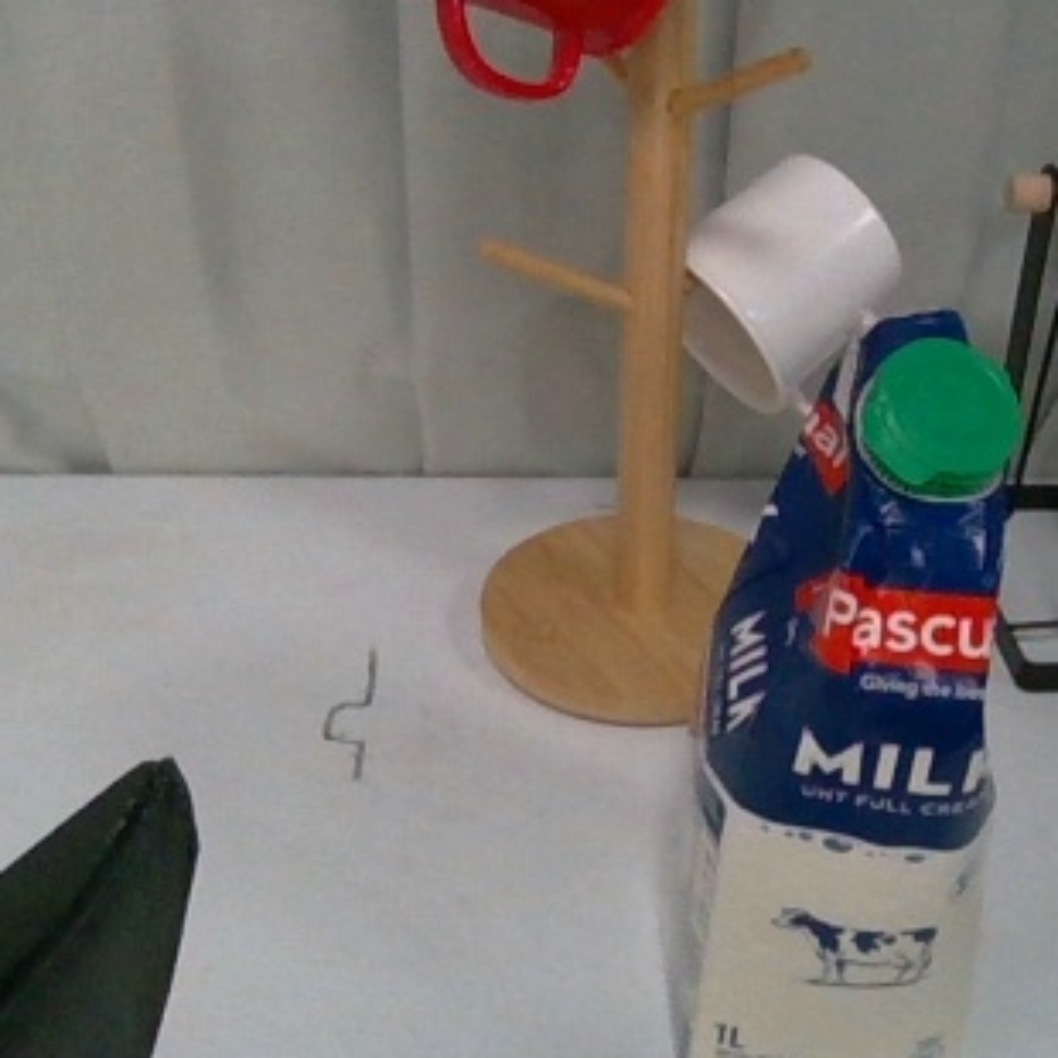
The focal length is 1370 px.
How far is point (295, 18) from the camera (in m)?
0.496
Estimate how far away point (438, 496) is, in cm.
62.1
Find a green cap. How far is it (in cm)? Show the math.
Position in the image: (936, 414)
Edge pixels: (905, 489), (975, 348)
Span in the image = √((975 − 905)² + (489 − 348)²) = 157 px
Actual span ≈ 3.2 cm
Depth = focal length × actual span ÷ span in the image = 1370 × 3.2 ÷ 157 = 27.9 cm
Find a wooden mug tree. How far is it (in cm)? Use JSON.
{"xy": [595, 612], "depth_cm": 52.3}
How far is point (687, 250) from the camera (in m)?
0.467
